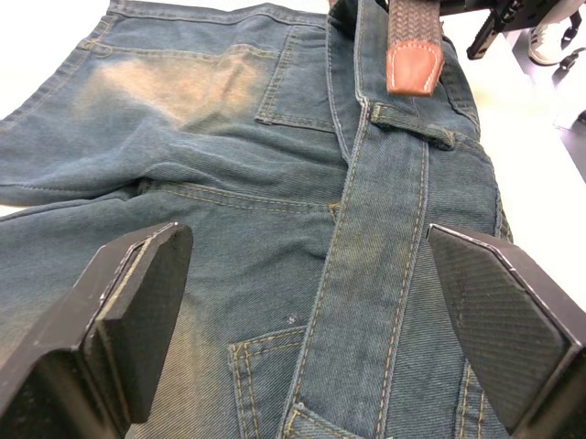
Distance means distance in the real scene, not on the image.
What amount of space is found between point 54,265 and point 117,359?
221 millimetres

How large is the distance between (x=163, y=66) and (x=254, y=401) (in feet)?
0.984

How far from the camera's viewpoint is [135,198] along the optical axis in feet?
0.845

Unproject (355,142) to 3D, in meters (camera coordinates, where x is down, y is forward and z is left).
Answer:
(-0.051, 0.241, -0.042)

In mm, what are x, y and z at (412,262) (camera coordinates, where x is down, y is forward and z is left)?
(25, 206, -69)

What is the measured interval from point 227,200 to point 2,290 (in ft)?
0.528

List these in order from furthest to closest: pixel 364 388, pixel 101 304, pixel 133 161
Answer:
1. pixel 133 161
2. pixel 364 388
3. pixel 101 304

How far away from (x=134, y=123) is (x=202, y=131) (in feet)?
0.186

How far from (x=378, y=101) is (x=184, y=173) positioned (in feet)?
0.487

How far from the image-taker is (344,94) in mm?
299

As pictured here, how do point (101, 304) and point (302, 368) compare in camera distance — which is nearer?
point (101, 304)

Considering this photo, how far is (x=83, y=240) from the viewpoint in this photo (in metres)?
0.248

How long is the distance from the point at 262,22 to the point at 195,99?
128mm

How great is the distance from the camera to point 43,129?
12.15 inches

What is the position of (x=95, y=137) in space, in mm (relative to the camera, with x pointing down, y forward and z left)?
(-68, 296, 164)

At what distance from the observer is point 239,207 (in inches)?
9.87

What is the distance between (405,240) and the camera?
0.213 metres

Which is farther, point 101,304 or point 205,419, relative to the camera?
point 205,419

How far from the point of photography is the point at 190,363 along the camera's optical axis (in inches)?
7.85

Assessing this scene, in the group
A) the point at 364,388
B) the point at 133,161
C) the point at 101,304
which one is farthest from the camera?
the point at 133,161

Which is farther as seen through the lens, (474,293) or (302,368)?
(302,368)

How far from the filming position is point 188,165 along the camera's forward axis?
0.268 m

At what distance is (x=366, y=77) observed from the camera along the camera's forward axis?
10.42 inches
